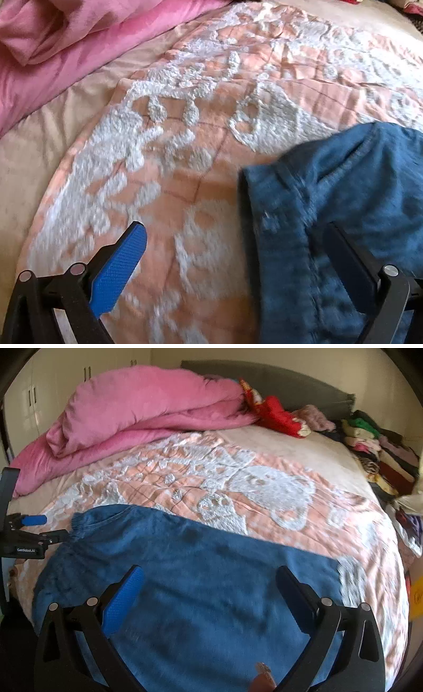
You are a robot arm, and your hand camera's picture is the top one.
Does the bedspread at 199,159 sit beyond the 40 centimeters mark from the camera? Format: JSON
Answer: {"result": false}
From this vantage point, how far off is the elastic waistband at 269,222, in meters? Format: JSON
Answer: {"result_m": 0.133}
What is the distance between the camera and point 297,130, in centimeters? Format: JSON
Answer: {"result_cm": 18.8}
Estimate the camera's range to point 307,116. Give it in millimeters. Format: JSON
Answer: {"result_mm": 192}
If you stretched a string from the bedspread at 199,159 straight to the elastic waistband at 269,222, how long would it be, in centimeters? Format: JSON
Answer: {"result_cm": 8.1}
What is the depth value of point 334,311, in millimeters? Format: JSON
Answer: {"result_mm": 98}
